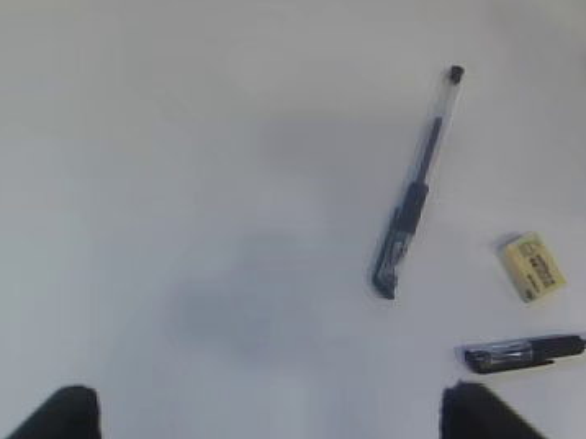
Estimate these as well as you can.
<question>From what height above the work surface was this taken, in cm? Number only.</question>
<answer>36.5</answer>
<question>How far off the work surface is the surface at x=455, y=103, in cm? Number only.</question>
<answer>0.0</answer>
